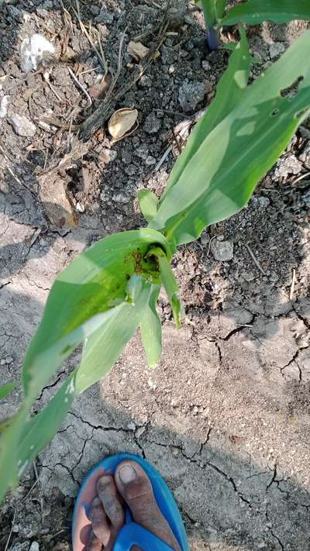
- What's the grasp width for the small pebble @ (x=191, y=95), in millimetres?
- around 22 millimetres
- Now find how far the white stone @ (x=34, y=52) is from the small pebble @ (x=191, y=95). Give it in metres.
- around 0.153 metres
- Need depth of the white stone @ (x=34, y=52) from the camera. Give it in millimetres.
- around 514 millimetres
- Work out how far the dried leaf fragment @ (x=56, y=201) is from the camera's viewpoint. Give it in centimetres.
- around 52.9 centimetres
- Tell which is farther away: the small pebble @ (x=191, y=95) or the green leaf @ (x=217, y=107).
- the small pebble
